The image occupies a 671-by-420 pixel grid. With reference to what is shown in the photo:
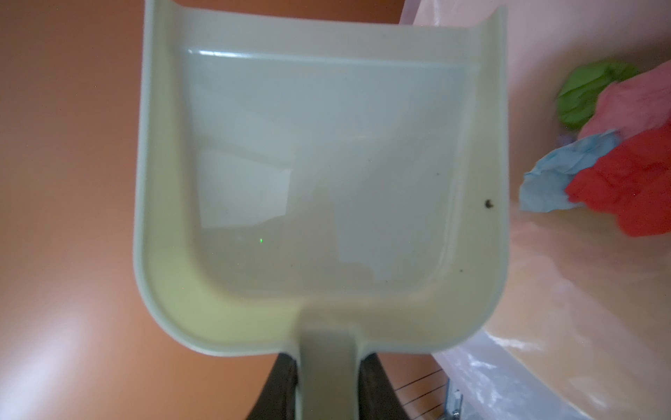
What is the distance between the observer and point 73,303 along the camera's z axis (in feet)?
1.22

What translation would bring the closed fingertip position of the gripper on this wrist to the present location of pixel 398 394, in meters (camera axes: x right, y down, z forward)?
(0.130, 0.269, 0.333)

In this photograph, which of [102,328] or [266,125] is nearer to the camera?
[266,125]

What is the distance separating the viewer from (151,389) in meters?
0.44

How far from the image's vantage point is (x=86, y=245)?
1.202 feet

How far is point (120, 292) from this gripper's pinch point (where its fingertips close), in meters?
0.47

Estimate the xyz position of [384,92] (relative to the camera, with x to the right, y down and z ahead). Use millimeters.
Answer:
(22, -40, 90)

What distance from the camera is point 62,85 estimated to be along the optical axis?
332 mm

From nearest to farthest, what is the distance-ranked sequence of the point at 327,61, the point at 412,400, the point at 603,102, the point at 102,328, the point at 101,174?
the point at 327,61 → the point at 603,102 → the point at 101,174 → the point at 102,328 → the point at 412,400

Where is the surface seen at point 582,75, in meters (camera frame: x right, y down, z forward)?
(0.247, -0.117, 0.227)

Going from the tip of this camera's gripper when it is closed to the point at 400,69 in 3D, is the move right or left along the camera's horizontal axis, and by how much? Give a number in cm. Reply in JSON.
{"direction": "right", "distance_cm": 2.8}

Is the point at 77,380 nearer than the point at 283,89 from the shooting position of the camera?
No

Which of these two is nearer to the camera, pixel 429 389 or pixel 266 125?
pixel 266 125

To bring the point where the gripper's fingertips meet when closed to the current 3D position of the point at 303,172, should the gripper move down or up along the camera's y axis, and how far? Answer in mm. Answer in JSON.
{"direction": "up", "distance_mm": 63}

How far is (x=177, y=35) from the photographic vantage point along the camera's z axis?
81mm

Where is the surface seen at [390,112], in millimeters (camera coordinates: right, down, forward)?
(25, -34, 92)

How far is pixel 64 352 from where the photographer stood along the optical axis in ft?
1.25

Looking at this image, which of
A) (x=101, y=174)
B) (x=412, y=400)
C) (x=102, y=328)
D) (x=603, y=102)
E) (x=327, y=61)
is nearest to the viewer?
(x=327, y=61)

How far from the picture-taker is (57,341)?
14.70 inches

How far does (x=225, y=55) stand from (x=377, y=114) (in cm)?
5.8

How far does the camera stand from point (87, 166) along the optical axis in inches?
13.88

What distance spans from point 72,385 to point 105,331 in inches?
3.89

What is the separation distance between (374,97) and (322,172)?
0.03 metres

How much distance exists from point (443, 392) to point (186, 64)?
0.62 metres

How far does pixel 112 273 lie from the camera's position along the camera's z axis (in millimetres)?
385

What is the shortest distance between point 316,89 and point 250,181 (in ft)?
0.14

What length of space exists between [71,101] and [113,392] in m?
0.46
